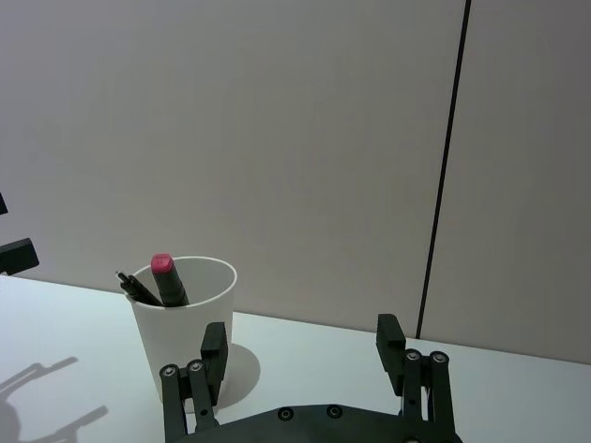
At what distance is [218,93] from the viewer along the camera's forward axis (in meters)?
0.38

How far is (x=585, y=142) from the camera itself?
0.32m

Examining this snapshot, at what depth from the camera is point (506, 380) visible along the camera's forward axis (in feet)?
1.18

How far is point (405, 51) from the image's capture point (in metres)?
0.32

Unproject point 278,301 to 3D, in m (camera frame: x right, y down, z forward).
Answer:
(-0.022, 0.100, 0.463)

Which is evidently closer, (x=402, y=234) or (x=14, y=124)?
(x=402, y=234)

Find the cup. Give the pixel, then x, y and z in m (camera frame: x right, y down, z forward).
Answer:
[153, 337], at (-0.109, 0.089, 0.281)

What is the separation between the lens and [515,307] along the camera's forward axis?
39.6cm

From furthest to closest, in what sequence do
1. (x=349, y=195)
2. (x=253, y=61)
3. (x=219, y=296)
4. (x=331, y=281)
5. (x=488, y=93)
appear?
1. (x=331, y=281)
2. (x=349, y=195)
3. (x=253, y=61)
4. (x=488, y=93)
5. (x=219, y=296)

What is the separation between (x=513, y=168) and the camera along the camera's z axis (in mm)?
340

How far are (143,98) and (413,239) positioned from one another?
32.7 centimetres

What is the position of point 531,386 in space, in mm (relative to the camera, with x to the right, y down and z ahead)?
(226, 158, 351)

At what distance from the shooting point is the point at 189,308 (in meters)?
0.27

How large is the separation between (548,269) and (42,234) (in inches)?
24.47

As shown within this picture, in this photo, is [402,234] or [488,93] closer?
[488,93]

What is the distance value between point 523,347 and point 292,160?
33.0 centimetres

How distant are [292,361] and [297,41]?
12.61 inches

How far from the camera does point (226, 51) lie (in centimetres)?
35.7
